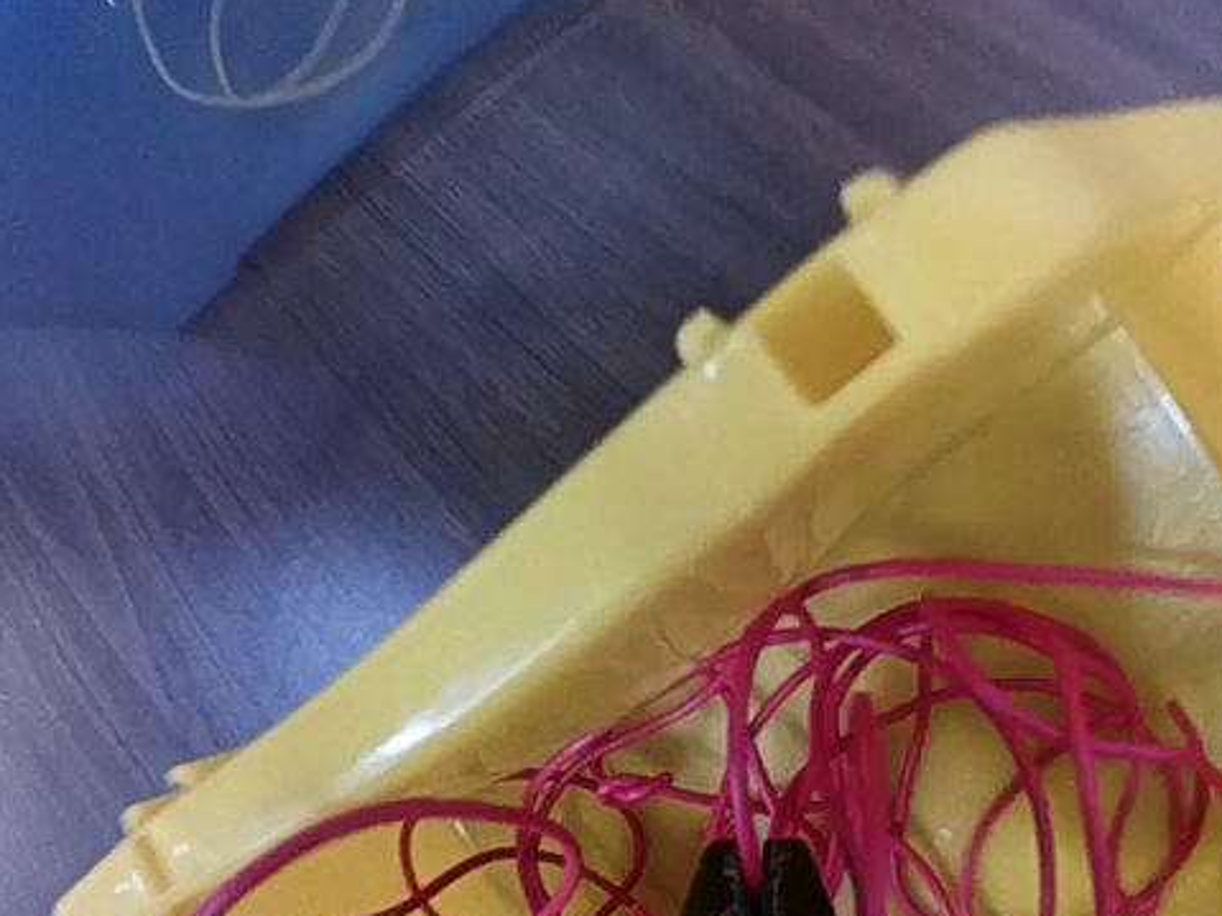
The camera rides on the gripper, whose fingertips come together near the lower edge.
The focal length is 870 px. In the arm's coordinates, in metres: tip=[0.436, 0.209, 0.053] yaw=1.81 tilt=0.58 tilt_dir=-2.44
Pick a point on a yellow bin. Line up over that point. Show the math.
Yellow bin: pixel (1037, 399)
Going straight down, the gripper lands at: (784, 837)
Offset right in the picture ~ 0.034 m
Offset up in the picture ~ 0.059 m
Picture right, in the arm's axes = (cos(yaw), sin(yaw)) = (cos(1.81), sin(1.81)) = (-0.237, 0.972)
Picture up, in the arm's axes = (-sin(yaw), cos(yaw)) = (-0.972, -0.237)
Move = offset right * picture right + offset up * picture up = 0.034 * (-0.237, 0.972) + 0.059 * (-0.972, -0.237) = (-0.065, 0.019) m
Target = tip + move = (0.436, 0.209) + (-0.065, 0.019) = (0.371, 0.228) m
Length of the move = sqrt((-0.065)**2 + 0.019**2) = 0.068 m
Lined up to begin with (within 0.02 m)? 0.068 >= 0.02, so no
